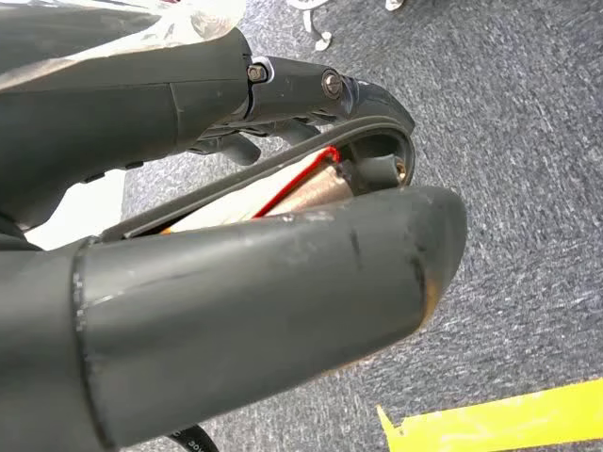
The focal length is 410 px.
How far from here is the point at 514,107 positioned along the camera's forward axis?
616mm

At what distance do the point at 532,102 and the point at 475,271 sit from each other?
0.876ft

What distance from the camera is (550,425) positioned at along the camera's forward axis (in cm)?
48.0

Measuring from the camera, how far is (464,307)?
585 millimetres

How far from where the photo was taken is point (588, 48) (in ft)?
1.868

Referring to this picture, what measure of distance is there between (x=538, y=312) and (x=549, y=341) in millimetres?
37

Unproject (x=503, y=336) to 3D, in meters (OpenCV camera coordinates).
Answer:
(0.269, 0.147, 0.540)

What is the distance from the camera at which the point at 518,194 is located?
0.575 m

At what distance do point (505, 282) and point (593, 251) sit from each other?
109 mm

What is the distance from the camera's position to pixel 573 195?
0.530m

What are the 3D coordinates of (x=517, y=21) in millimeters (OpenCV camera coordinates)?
(350, -332, 651)

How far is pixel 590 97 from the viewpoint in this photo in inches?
21.62

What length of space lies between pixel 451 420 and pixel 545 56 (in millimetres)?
550

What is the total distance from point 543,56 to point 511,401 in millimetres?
500

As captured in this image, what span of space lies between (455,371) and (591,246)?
239 mm

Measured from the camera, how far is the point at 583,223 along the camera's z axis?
0.513 meters

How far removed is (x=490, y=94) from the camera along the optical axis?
0.649 m

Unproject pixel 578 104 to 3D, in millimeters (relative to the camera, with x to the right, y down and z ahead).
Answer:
(382, -167, 557)
